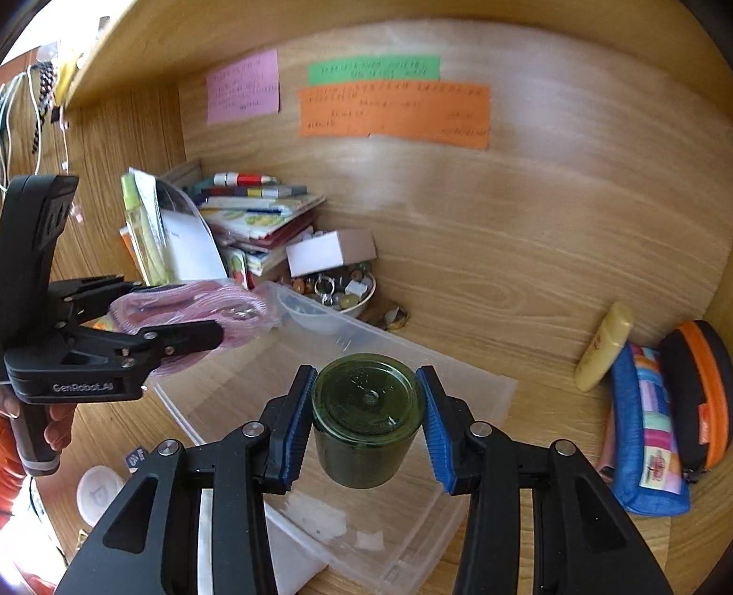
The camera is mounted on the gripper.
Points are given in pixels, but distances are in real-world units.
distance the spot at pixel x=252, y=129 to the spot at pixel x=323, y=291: 24 centimeters
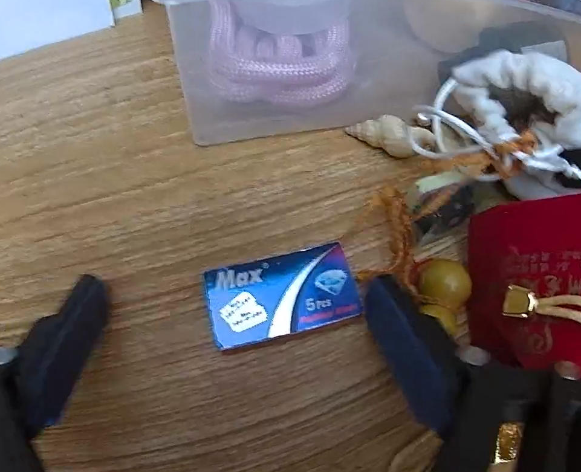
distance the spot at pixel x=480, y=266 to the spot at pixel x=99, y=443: 14 centimeters
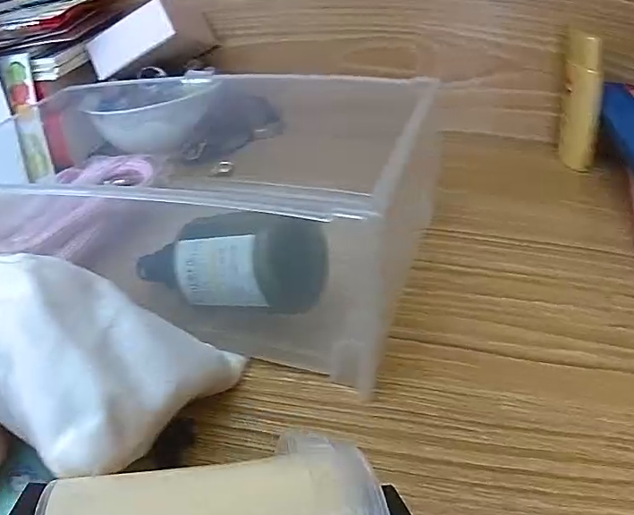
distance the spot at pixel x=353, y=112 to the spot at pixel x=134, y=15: 18 centimeters
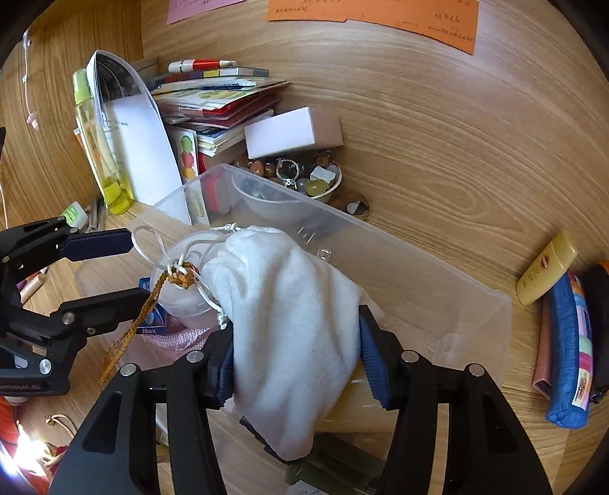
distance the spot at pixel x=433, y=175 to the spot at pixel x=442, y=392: 21 centimeters
